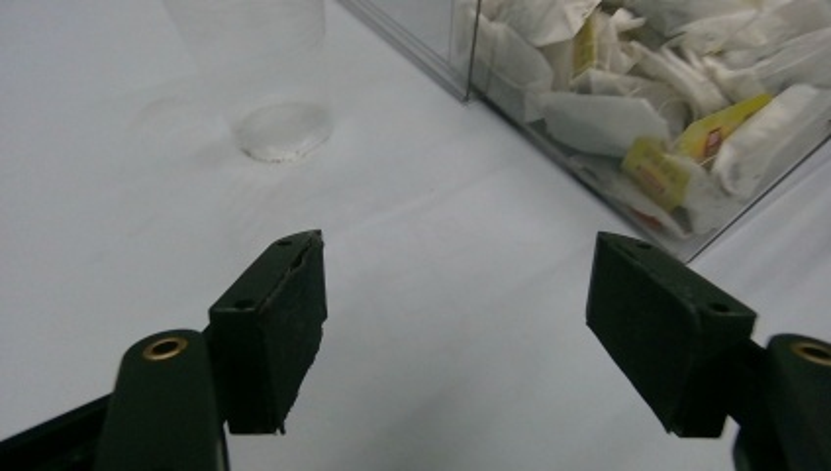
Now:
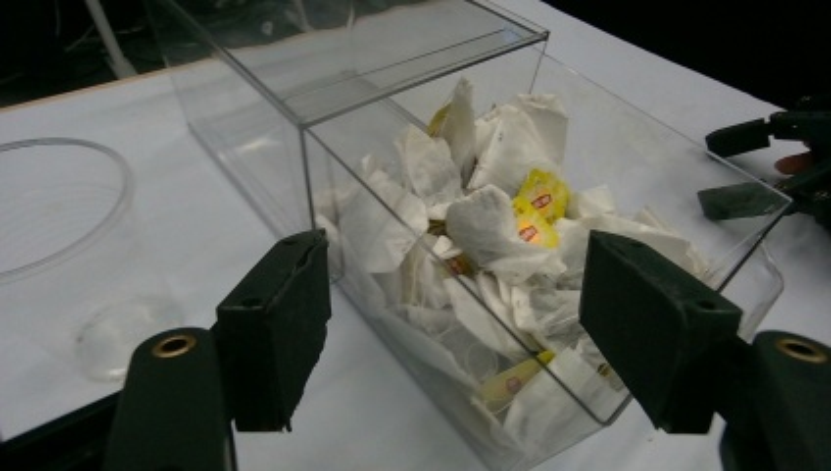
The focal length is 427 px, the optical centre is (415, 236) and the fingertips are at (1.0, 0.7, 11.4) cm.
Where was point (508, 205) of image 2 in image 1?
out of view
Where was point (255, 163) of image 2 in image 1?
out of view
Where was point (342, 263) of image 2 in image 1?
[491, 63]
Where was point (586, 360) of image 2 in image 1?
[824, 90]
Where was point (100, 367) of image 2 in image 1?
[260, 152]
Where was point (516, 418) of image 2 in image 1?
[726, 164]
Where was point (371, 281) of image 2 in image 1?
[538, 58]
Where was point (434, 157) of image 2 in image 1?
out of view
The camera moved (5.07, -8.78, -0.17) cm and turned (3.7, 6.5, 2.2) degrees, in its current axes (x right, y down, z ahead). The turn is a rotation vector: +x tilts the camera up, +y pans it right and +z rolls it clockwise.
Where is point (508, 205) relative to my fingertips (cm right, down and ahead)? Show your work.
Match in image 1: out of view, so can't triangulate
Depth by eye ≈ 19.7 cm
Right of the camera = (x − centre x) × depth ÷ focal length = (508 − 415) × 19.7 ÷ 427 = 4.3 cm
Down from the camera = (y − centre y) × depth ÷ focal length = (205 − 236) × 19.7 ÷ 427 = -1.4 cm
From the fingertips = (right, down, depth) − fingertips = (4.3, -1.4, 19.7) − (1.0, 0.7, 11.4) = (3.3, -2.1, 8.3) cm
Would closing now pinch that exact spot? no
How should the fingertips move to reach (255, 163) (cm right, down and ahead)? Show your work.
Match in image 1: out of view, so can't triangulate
Depth by eye ≈ 22.6 cm
Right of the camera = (x − centre x) × depth ÷ focal length = (255 − 415) × 22.6 ÷ 427 = -8.5 cm
Down from the camera = (y − centre y) × depth ÷ focal length = (163 − 236) × 22.6 ÷ 427 = -3.9 cm
From the fingertips = (right, down, depth) − fingertips = (-8.5, -3.9, 22.6) − (1.0, 0.7, 11.4) = (-9.5, -4.6, 11.2) cm
Would closing now pinch that exact spot? no
